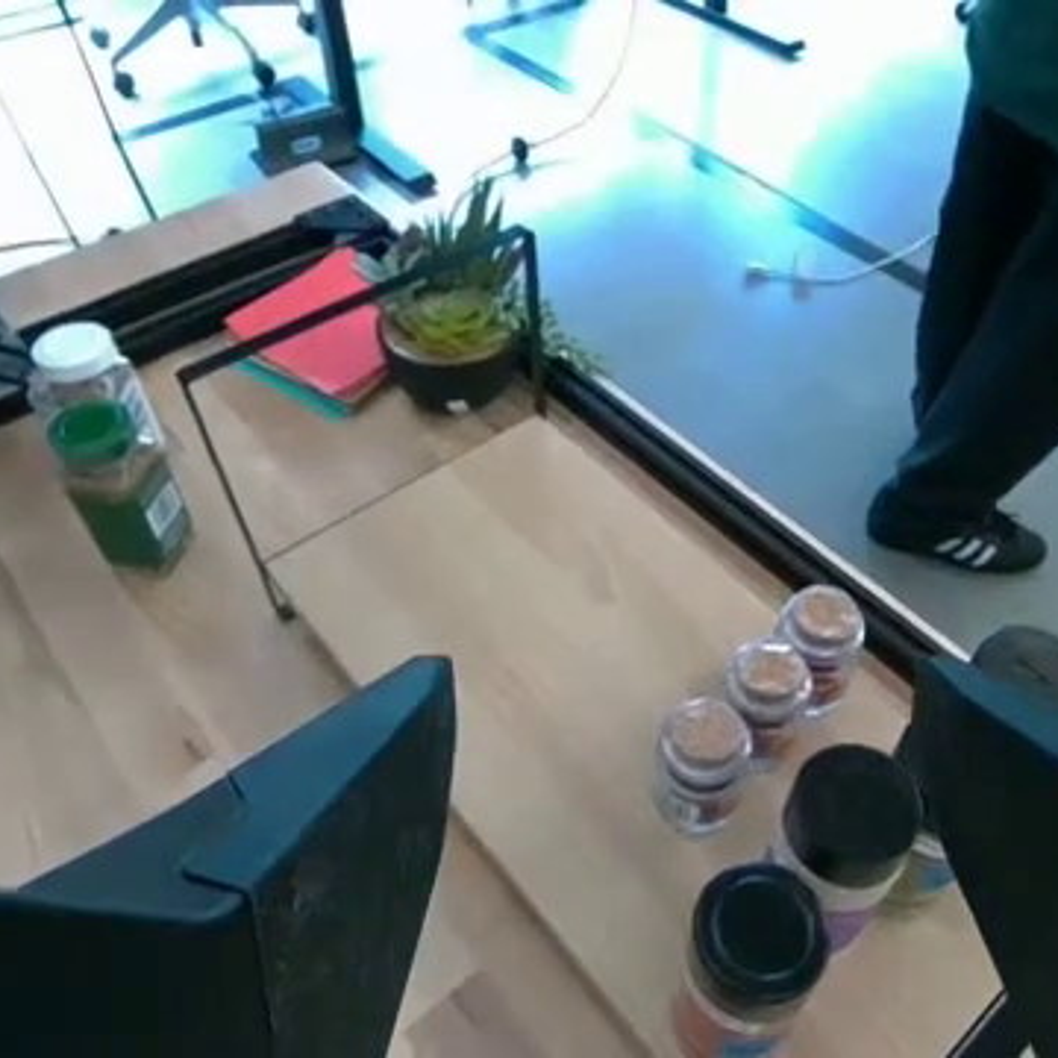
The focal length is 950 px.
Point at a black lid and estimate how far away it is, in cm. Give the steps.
Position in the image: (853, 806)
Edges: (825, 880), (878, 749)
Apparent size = √((878 - 825)² + (880 - 749)²) = 141 px
Actual size ≈ 4.9 cm
Depth = focal length · actual size / apparent size = 950 · 4.9 / 141 = 33.0 cm
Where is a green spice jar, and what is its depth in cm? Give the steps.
Position in the image: (121, 486)
Edges: (87, 403), (157, 571)
Apparent size = √((157 - 87)² + (571 - 403)²) = 182 px
Actual size ≈ 10.9 cm
Depth = focal length · actual size / apparent size = 950 · 10.9 / 182 = 56.9 cm
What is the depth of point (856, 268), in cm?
222.7
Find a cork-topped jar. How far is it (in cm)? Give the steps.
Position in the image: (821, 618)
Edges: (809, 588), (843, 691)
Apparent size = √((843 - 809)² + (691 - 588)²) = 108 px
Actual size ≈ 5.3 cm
Depth = focal length · actual size / apparent size = 950 · 5.3 / 108 = 46.6 cm
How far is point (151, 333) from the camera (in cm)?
72.5
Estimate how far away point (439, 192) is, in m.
2.453
